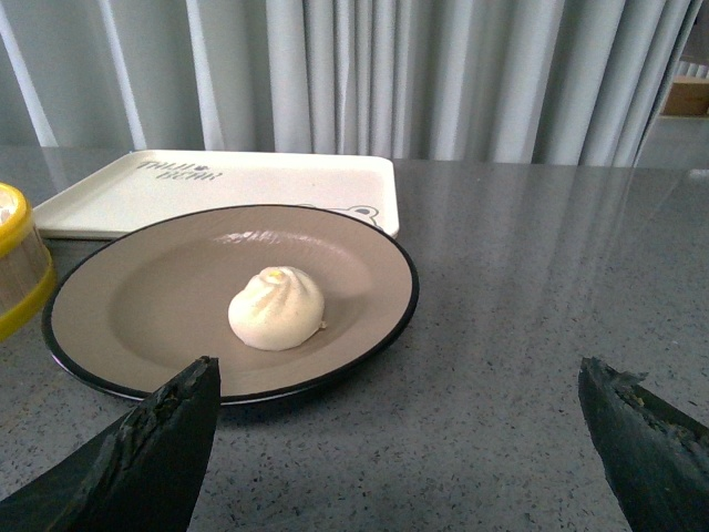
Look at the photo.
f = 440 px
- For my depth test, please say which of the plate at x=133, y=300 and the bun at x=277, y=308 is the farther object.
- That would be the plate.
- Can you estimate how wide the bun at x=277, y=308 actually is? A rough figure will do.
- 5 cm, roughly.
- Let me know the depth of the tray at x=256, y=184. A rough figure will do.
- Around 57 cm.
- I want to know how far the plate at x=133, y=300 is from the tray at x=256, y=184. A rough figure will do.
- Roughly 31 cm in a straight line.
